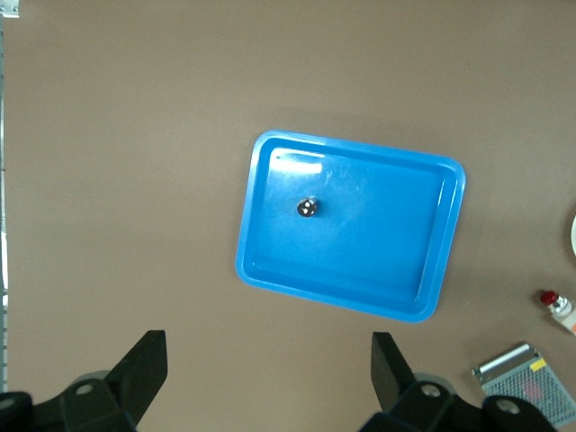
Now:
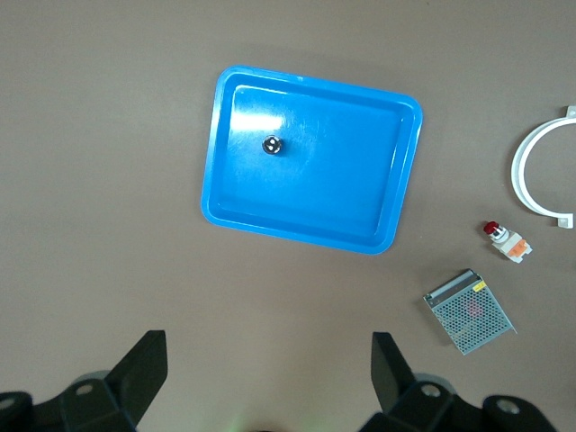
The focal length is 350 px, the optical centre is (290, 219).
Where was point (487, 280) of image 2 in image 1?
[547, 357]
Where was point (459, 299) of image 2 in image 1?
[514, 377]
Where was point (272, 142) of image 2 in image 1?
[307, 205]
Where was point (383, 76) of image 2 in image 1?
[423, 136]
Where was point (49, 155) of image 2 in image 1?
[97, 212]
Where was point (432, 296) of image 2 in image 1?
[482, 370]
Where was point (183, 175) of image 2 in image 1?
[219, 233]
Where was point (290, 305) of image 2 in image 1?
[324, 371]
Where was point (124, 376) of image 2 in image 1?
on the gripper
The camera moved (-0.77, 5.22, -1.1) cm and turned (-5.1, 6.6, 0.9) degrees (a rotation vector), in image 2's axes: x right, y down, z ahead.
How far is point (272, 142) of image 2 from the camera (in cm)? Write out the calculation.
Match in image 1: (307, 205)
Lens distortion: small
Corrected for the turn = (307, 205) rotated by (5.1, -6.6, -0.9) degrees = (266, 174)
Shift in y = 174 - 142 = 32 px
Pixels from centre = 174 - 219 = -45 px
Depth = (focal length * move down - pixels from centre * move ahead) / shift = (350 * 5.22 - (-45) * (-1.1)) / 32 = (1827 - 49.5) / 32 = 1777.5 / 32 = 55.5 cm
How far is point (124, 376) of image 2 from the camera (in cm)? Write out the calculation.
Match in image 1: it moves with the camera, so can't triangulate
Depth ~ 11.5 cm
